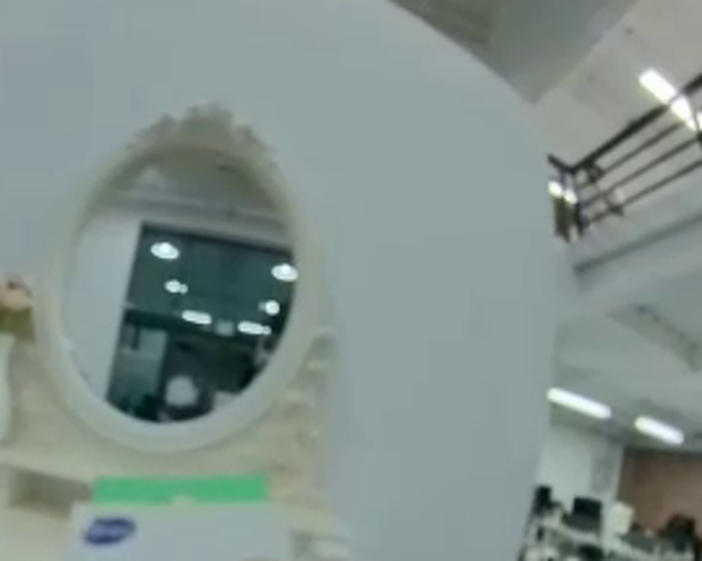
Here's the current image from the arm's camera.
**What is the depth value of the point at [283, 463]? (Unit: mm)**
Roughly 627 millimetres.

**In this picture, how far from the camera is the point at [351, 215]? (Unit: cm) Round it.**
91 centimetres or so.

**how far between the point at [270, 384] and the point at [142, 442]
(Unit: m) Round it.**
About 0.25 metres, straight-line.

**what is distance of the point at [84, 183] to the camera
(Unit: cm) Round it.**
69 centimetres, roughly.

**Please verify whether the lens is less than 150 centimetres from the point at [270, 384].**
Yes

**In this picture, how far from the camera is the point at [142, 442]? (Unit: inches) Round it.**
Roughly 22 inches from the viewpoint.

